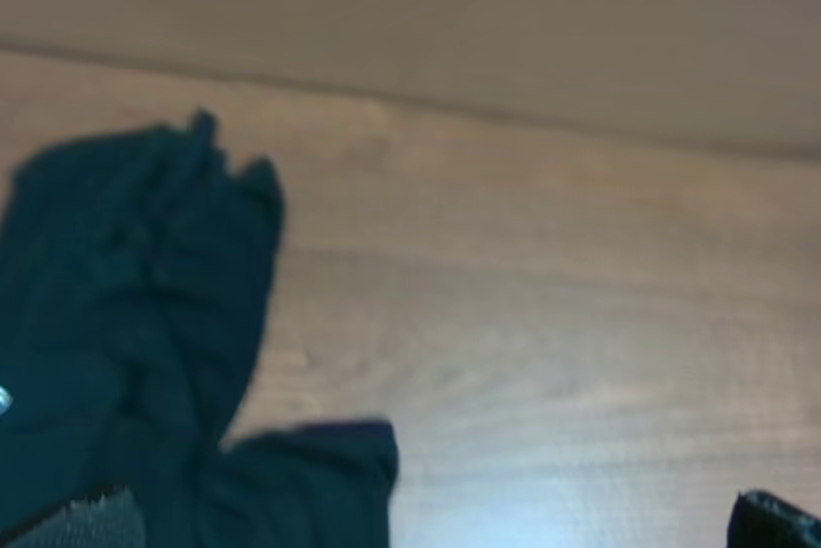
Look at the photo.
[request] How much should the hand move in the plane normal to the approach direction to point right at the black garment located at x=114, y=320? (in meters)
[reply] 0.200 m to the left, 0.113 m down
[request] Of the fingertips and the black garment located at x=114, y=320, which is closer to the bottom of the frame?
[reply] the fingertips
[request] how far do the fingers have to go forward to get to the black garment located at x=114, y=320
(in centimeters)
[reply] 27.0 cm
